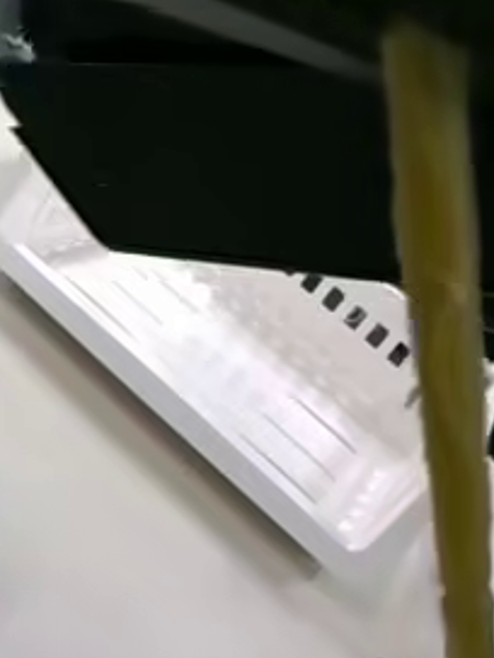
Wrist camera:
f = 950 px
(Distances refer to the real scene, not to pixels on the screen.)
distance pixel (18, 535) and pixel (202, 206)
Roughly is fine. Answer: Around 0.45 m
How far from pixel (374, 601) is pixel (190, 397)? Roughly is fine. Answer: Around 0.18 m
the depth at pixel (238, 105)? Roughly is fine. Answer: Around 0.08 m
